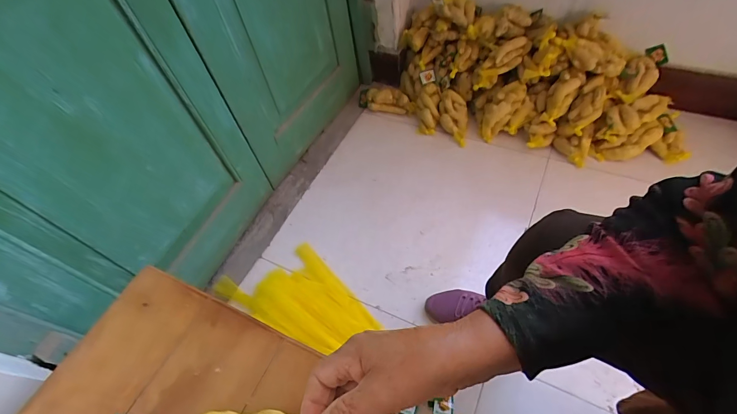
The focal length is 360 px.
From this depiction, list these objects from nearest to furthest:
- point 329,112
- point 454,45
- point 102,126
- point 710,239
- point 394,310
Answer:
1. point 710,239
2. point 102,126
3. point 394,310
4. point 454,45
5. point 329,112

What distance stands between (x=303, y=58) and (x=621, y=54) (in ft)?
2.923

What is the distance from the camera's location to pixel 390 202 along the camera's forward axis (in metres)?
1.025

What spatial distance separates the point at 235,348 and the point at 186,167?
0.465 meters

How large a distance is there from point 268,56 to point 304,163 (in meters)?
0.337

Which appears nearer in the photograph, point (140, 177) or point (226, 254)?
point (140, 177)

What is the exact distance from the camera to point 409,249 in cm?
91.3

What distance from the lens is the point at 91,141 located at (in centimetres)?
55.9

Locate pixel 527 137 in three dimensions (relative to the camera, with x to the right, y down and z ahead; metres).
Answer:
(0.466, -0.202, 1.042)

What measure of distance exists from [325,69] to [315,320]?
0.765 metres

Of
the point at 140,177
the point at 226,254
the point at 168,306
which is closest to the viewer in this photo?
the point at 168,306

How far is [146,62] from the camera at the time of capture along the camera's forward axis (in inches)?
24.32

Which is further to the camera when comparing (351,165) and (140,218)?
(351,165)

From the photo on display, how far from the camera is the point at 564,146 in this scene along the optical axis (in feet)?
3.310

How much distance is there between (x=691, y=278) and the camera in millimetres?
261

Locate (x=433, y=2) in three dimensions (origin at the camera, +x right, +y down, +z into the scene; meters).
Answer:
(0.195, -0.616, 1.074)

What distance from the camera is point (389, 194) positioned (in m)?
1.036

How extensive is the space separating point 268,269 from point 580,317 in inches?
30.98

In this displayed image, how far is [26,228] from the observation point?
519mm

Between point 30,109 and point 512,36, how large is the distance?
105.5 cm

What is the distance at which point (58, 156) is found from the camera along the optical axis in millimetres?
525

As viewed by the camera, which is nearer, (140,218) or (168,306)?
(168,306)

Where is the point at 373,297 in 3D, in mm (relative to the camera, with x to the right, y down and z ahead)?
(11, 211, 833)
